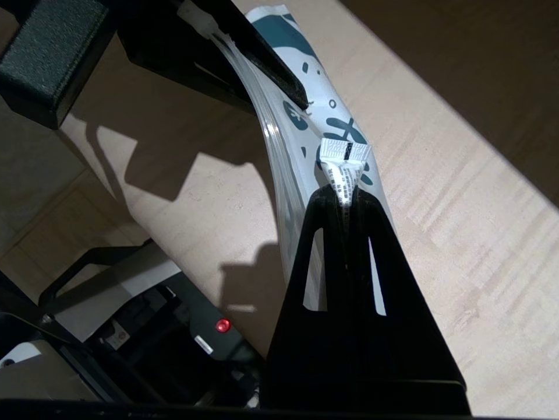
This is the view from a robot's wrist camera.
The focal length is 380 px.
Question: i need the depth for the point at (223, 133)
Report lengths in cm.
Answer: 25.7 cm.

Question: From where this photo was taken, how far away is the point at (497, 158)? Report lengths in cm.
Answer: 24.7 cm.

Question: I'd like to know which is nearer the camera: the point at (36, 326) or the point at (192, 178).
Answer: The point at (192, 178).

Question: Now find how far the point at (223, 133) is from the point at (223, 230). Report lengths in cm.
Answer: 6.6 cm.

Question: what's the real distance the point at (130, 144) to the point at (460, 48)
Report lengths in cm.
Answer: 24.1 cm.

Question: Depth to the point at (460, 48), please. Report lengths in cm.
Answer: 26.1 cm.

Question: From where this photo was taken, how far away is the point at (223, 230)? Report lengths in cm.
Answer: 24.7 cm.

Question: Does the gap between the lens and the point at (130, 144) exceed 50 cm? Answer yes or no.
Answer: No.

